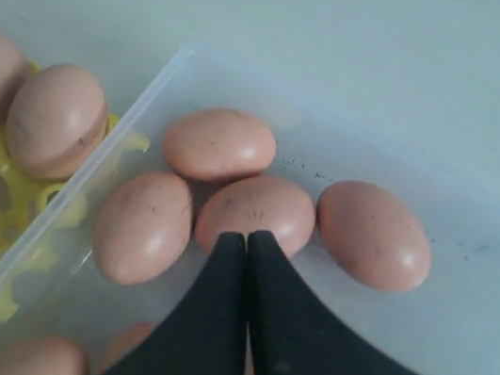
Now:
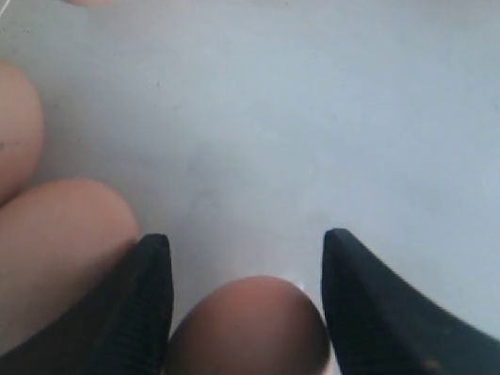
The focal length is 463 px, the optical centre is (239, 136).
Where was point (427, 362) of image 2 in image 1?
on the gripper
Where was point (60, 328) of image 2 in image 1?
on the gripper
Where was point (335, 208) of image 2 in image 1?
out of view
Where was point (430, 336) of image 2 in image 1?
on the gripper
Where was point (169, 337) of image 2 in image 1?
on the gripper
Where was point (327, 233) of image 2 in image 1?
on the gripper
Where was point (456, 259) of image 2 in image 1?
out of view
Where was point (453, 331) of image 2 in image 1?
on the gripper
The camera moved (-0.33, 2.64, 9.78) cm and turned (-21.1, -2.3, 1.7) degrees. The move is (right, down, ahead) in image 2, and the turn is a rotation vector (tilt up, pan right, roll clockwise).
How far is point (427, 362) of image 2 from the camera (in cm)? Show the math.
Same point in image 1: it moves with the camera, so can't triangulate
Depth by eye ≈ 6.3 cm
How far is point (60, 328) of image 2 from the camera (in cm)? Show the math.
Same point in image 1: it moves with the camera, so can't triangulate
Depth by eye ≈ 7.7 cm
